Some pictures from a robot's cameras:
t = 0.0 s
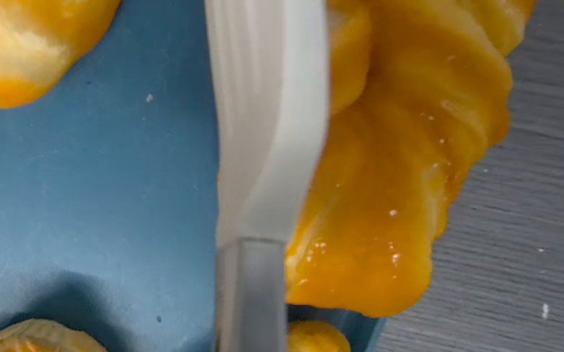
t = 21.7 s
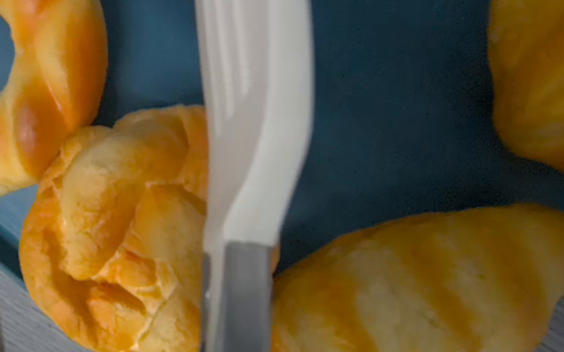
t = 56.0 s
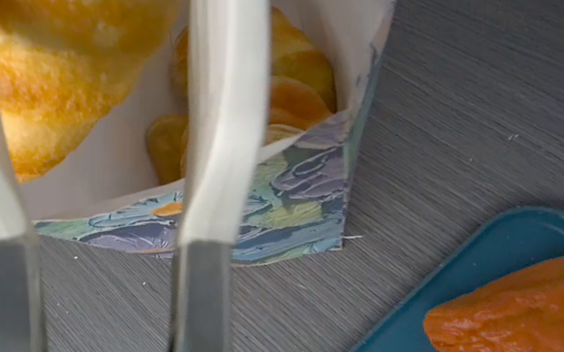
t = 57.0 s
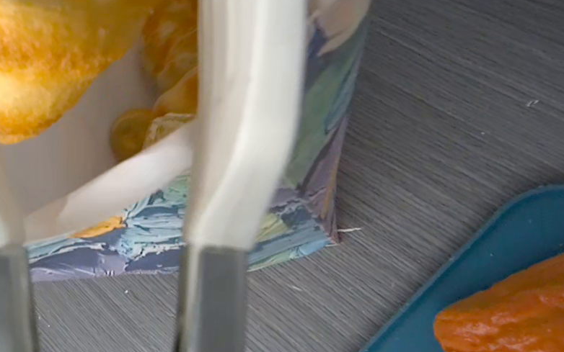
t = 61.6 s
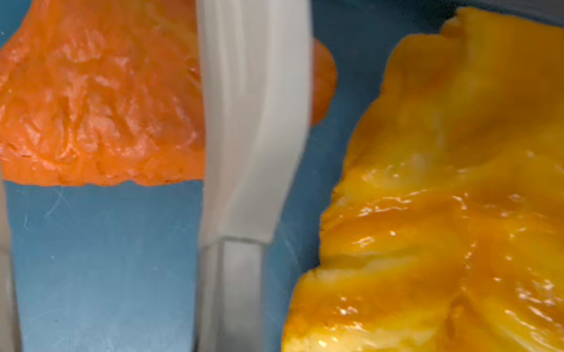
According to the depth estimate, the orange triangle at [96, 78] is 14.9 cm from the camera.
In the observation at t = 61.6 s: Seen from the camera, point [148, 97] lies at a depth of 15.4 cm.
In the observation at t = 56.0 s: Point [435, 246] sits 38.7 cm from the camera.
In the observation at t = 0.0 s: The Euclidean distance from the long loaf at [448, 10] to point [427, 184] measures 5.1 cm.
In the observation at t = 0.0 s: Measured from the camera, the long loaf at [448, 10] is 17.6 cm away.
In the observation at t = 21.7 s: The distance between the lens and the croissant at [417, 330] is 16.2 cm.
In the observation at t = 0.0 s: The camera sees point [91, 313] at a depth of 20.0 cm.
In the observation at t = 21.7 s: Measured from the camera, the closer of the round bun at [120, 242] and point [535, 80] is the round bun at [120, 242].
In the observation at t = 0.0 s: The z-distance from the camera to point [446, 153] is 18.2 cm.
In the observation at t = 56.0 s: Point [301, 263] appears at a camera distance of 38.8 cm.
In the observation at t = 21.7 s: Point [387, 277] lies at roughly 16.8 cm from the camera.
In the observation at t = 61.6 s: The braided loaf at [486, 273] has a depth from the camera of 18.0 cm.
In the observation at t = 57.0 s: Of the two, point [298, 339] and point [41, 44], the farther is point [298, 339].
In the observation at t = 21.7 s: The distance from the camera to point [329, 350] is 15.8 cm.
